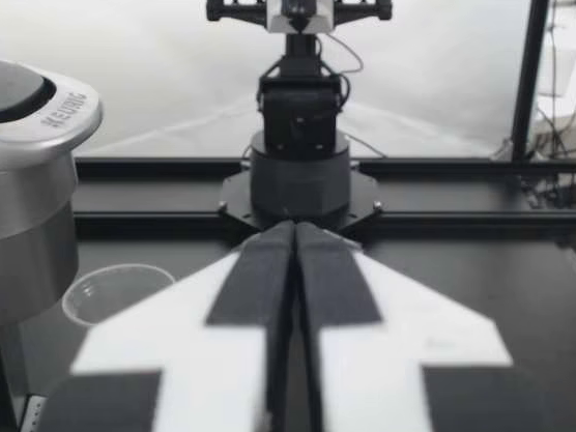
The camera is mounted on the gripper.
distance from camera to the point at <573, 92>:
1132 mm
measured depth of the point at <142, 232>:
780 mm
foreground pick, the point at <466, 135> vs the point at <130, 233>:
the point at <130, 233>
